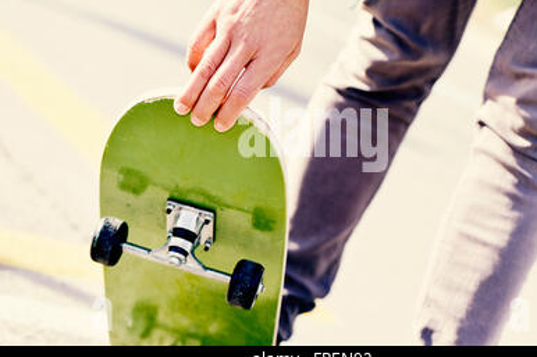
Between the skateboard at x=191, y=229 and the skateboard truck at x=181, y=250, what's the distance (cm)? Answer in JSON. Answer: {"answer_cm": 2.7}
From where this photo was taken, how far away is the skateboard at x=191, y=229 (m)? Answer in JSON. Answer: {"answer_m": 0.986}
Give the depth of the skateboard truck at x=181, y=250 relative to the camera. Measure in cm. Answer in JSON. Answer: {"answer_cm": 97.1}
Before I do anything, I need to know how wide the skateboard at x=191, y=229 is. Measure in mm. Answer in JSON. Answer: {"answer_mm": 215}
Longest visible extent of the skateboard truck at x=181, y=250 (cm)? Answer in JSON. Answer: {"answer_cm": 18.0}
